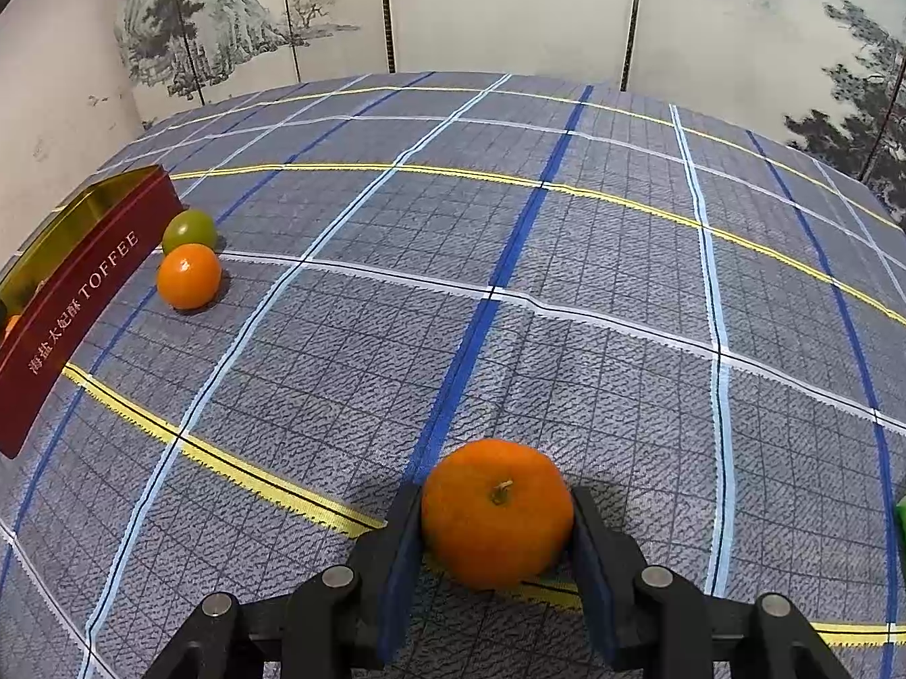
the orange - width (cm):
3.9
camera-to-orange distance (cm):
9.6
